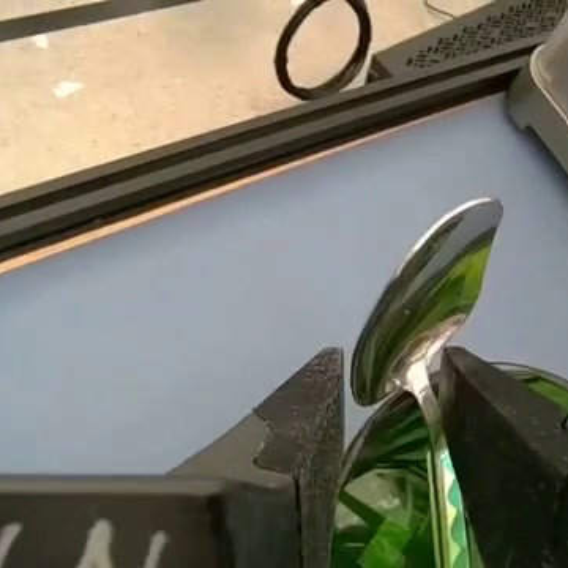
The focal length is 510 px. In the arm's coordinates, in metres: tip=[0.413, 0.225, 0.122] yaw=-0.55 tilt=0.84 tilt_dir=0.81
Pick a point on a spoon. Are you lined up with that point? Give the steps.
Spoon: at (431, 300)
Spot straight below the gripper: (380, 387)
Error right in the picture ≈ 0.008 m
Error up in the picture ≈ 0.017 m
Picture right, in the arm's axes = (cos(yaw), sin(yaw)) = (cos(-0.55), sin(-0.55)) = (0.853, -0.523)
Picture up, in the arm's axes = (-sin(yaw), cos(yaw)) = (0.523, 0.853)
Move = error right · picture right + error up · picture up = 0.008 · (0.853, -0.523) + 0.017 · (0.523, 0.853) = (0.016, 0.010) m
Goal = tip + move = (0.413, 0.225) + (0.016, 0.010) = (0.429, 0.235) m
Length of the move = √(0.016² + 0.010²) = 0.019 m
Lined up (within 0.02 m)? 0.019 < 0.02, so yes
